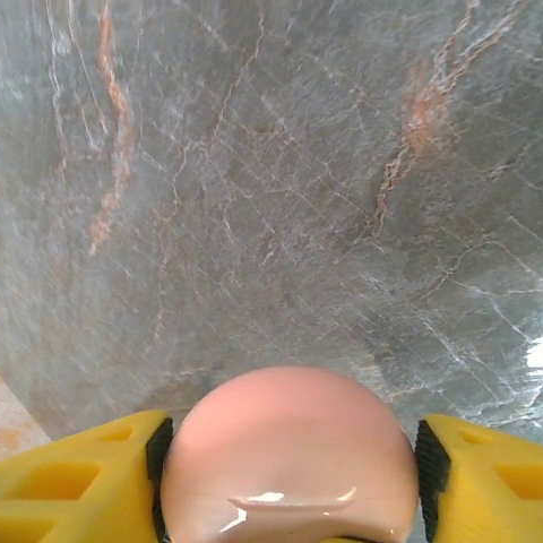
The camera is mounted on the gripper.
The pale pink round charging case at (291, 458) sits eighteen millimetres from the gripper's fingertips.
